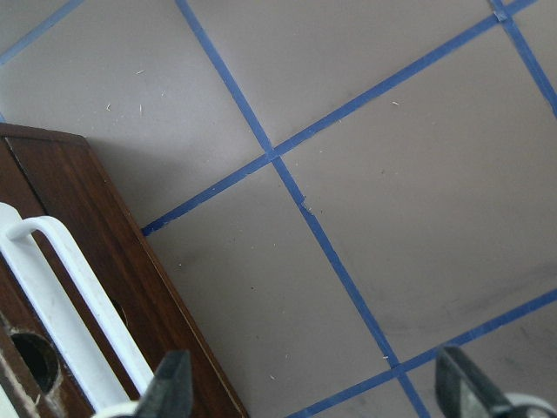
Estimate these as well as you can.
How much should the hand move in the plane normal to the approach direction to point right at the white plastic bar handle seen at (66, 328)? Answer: The gripper should go 15.2 centimetres left and 2.9 centimetres down.
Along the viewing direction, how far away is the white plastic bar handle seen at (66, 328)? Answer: Approximately 26.2 centimetres.
